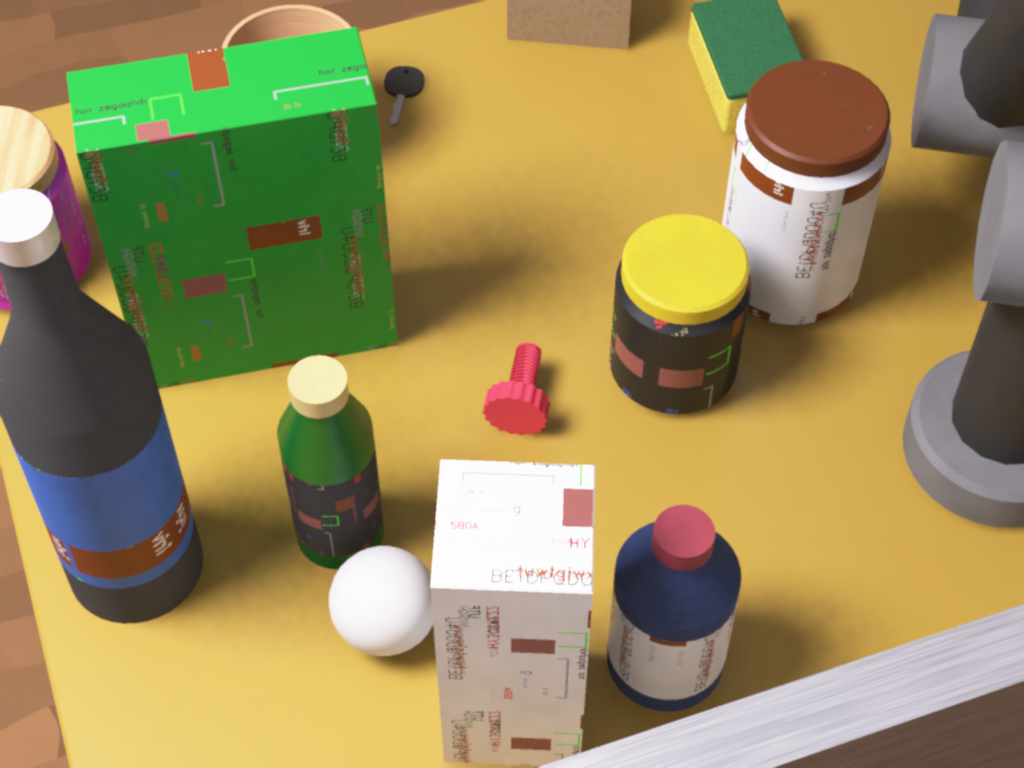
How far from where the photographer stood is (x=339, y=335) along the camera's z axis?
1087 mm

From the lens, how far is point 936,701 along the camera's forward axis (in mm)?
466

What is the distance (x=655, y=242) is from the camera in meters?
1.02

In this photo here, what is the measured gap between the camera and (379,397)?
1086mm

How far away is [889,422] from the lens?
1.08 meters

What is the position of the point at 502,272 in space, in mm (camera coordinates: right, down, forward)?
(-6, -71, 1142)

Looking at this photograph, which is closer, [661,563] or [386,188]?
[661,563]

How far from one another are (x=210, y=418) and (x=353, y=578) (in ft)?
0.59

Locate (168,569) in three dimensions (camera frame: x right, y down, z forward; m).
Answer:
(-0.185, 0.100, 0.971)

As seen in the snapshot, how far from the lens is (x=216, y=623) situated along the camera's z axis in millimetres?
997

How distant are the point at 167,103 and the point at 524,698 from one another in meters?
0.36

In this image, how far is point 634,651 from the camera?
92.6 centimetres

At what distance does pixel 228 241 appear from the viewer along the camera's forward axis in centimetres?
99.6

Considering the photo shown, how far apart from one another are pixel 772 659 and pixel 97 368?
0.40 metres

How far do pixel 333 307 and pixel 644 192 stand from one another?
24.0 cm

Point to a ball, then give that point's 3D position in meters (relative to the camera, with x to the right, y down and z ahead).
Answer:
(382,601), at (-0.068, 0.114, 0.943)

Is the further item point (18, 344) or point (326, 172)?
point (326, 172)

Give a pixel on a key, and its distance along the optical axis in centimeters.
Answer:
[403, 87], 123.2 centimeters
